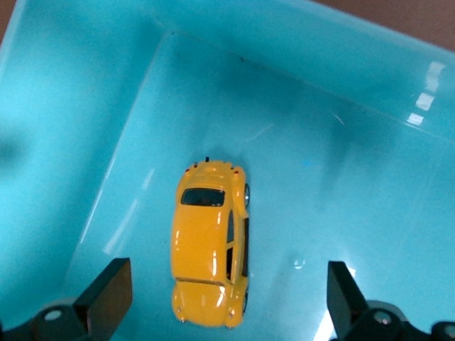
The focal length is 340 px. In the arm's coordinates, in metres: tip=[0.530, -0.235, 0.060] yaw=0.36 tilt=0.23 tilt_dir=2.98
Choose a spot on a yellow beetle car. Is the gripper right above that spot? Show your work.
Yellow beetle car: pixel (211, 242)
Going straight down, the gripper lands at: (255, 234)
Error right in the picture ≈ -0.020 m
Error up in the picture ≈ 0.004 m
Picture right, in the arm's axes = (cos(yaw), sin(yaw)) = (cos(0.36), sin(0.36)) = (0.936, 0.352)
Picture up, in the arm's axes = (-sin(yaw), cos(yaw)) = (-0.352, 0.936)
Move = error right × picture right + error up × picture up = -0.020 × (0.936, 0.352) + 0.004 × (-0.352, 0.936) = (-0.020, -0.003) m
Target = tip + move = (0.530, -0.235) + (-0.020, -0.003) = (0.510, -0.238) m
Distance to move = √((-0.020)² + (-0.003)²) = 0.02022 m
Lined up (within 0.02 m)? 0.02022 ≥ 0.02, so no
